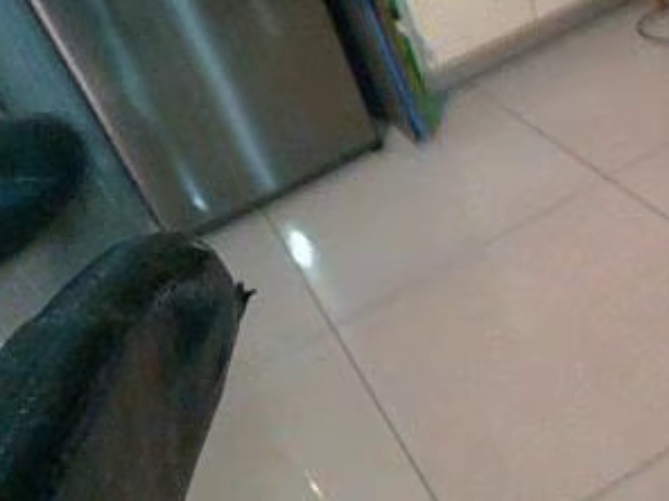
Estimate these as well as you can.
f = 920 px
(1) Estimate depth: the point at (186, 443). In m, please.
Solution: approx. 0.094 m
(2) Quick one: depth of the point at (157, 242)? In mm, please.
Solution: approx. 96 mm
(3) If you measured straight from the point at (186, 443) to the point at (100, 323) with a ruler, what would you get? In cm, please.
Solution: approx. 2.0 cm
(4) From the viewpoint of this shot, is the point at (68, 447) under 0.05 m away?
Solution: no
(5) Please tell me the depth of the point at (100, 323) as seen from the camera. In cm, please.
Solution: approx. 7.9 cm
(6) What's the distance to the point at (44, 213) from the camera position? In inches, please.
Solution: approx. 5.8 in
